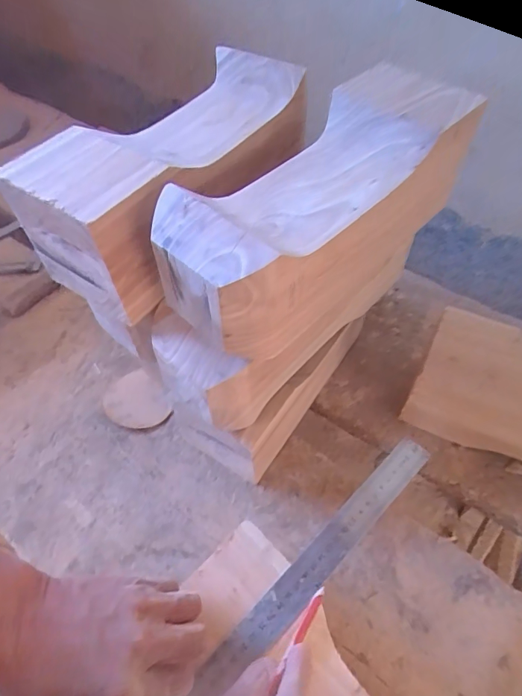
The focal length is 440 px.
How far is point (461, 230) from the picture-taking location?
2.550 ft

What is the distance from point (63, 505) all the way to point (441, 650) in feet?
1.410

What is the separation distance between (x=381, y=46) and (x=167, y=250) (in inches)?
22.89

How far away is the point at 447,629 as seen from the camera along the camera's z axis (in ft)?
1.426

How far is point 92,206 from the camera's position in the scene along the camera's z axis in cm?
30.9

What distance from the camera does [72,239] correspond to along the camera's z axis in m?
0.336

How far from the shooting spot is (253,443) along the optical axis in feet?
1.442

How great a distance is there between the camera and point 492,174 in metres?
0.675

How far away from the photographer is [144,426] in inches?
22.84

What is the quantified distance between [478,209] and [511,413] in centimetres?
41.5

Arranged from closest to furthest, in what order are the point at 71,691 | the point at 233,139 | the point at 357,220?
the point at 71,691 < the point at 357,220 < the point at 233,139

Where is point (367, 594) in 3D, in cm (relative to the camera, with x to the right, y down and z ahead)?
(11.0, 25.6, 45.7)

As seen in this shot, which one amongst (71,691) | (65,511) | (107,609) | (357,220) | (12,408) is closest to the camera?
(71,691)

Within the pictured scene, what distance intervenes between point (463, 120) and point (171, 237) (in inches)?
10.48

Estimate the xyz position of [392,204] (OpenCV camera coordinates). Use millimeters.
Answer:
(108, -118, 362)

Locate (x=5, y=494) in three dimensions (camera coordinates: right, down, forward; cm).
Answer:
(-30.9, 17.8, 53.3)

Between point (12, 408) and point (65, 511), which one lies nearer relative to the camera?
point (65, 511)

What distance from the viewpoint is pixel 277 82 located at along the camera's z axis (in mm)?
432

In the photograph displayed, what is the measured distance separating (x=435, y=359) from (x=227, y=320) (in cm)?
29.3

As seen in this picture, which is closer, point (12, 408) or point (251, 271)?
point (251, 271)

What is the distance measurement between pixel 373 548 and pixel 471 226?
560 millimetres

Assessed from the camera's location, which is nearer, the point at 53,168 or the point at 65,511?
the point at 53,168

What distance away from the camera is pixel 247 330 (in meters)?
0.321
